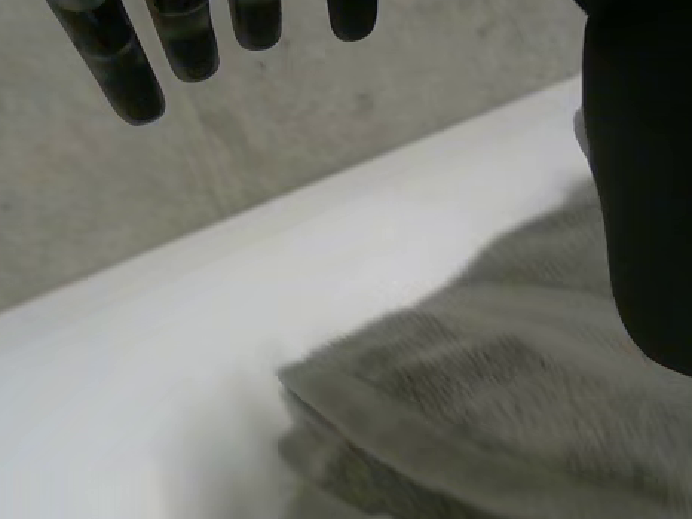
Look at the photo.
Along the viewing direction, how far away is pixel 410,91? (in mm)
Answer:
764
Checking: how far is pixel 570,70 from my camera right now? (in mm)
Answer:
862
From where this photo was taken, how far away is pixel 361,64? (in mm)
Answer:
730
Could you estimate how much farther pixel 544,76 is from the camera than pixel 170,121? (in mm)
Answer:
187
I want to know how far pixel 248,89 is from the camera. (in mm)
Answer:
683
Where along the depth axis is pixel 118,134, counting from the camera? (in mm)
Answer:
639
